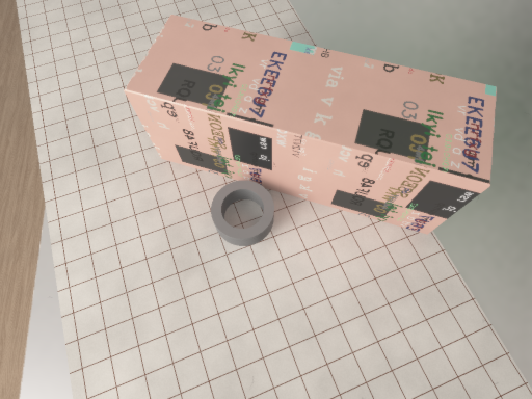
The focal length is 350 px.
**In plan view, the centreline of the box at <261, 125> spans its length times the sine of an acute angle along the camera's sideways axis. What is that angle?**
71 deg

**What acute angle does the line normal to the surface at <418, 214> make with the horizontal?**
0 deg

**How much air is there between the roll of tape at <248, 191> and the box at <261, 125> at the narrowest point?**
0.2 in

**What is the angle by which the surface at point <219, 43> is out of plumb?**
90 deg

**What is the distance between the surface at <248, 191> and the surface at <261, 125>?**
2.8 in

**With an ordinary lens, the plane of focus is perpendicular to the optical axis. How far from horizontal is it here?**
24 deg

